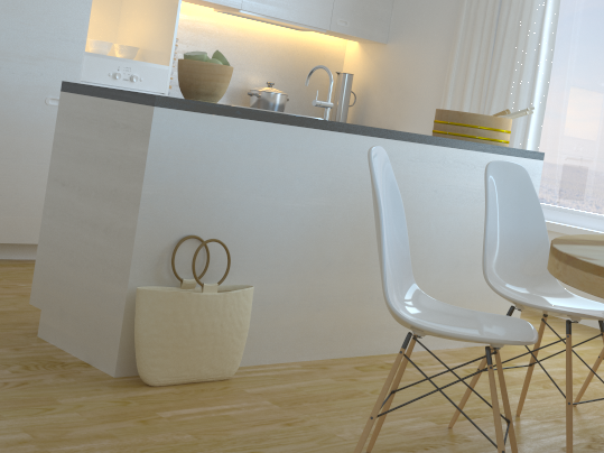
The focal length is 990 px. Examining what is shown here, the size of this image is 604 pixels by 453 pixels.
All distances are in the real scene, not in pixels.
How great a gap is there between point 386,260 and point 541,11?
3.86 m

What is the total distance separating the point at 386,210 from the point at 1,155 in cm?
268

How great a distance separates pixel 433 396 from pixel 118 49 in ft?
9.38

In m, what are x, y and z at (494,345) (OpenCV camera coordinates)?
(0.49, 0.30, 2.60)

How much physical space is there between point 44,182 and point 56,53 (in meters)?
0.67

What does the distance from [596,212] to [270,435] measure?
11.6 ft

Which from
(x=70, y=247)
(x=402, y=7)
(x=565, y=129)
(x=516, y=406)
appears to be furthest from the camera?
(x=402, y=7)

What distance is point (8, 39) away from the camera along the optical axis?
475 centimetres

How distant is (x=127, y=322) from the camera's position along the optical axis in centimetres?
334

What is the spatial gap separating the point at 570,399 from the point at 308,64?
169 inches

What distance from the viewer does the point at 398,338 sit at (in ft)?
14.4

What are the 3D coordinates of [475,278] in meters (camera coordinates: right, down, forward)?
(0.80, 0.24, 4.72)

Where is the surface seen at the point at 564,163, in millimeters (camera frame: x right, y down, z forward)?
(1595, -392, 6132)

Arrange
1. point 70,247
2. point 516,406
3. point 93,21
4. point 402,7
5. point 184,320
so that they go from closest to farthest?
point 184,320
point 70,247
point 516,406
point 93,21
point 402,7

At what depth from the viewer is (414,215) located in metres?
4.32

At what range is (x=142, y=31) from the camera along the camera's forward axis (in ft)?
18.6

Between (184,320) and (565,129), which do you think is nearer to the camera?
(184,320)

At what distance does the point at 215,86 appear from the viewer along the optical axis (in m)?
3.51

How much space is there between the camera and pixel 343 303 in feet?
13.4

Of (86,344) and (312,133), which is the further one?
(312,133)

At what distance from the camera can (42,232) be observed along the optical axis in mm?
3707

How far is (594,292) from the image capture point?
2205 mm

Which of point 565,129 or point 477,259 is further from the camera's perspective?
point 565,129
